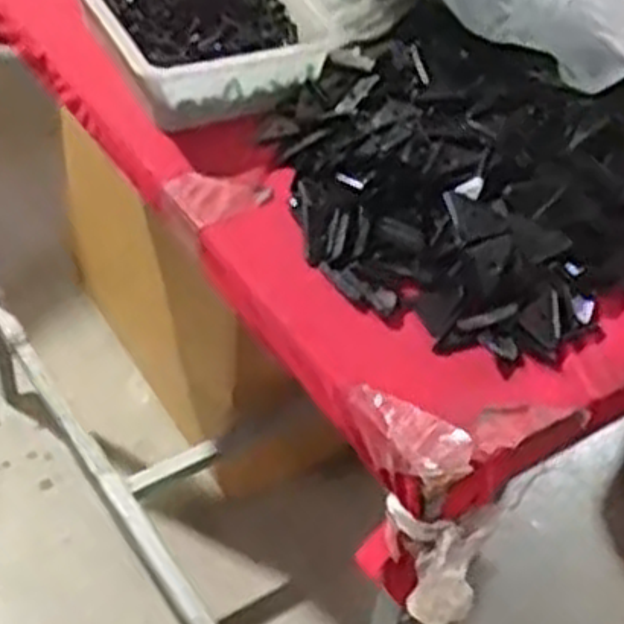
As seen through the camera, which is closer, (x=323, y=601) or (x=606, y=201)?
(x=606, y=201)

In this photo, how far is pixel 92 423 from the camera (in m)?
1.758

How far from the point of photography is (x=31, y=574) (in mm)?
1558

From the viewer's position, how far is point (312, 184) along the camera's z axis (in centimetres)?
84.6

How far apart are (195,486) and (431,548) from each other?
3.272ft

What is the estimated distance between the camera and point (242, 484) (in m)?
1.671

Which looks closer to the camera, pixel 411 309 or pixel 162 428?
pixel 411 309

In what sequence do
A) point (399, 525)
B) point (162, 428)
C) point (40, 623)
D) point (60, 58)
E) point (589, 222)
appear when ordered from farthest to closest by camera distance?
point (162, 428) > point (40, 623) > point (60, 58) > point (589, 222) > point (399, 525)

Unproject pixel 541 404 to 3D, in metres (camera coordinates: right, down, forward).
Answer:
(0.155, 0.062, 0.735)

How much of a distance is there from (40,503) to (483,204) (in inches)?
41.74

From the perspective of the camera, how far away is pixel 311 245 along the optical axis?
2.642ft

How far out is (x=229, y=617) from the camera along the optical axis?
1.536 metres

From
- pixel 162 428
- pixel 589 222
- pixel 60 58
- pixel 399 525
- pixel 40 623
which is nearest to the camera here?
pixel 399 525

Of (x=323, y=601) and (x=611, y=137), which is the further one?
(x=323, y=601)

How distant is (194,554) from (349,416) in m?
0.978

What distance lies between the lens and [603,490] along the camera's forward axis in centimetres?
182.6

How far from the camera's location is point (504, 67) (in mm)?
935

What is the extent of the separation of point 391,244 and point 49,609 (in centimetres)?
96.1

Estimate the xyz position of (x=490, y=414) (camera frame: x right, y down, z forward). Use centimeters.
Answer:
(11.6, 6.7, 70.6)

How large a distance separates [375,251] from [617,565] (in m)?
1.223

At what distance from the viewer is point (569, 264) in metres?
0.787

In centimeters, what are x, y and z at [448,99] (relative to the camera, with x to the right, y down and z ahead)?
(11.1, -17.3, 89.9)

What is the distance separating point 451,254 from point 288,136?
196 mm
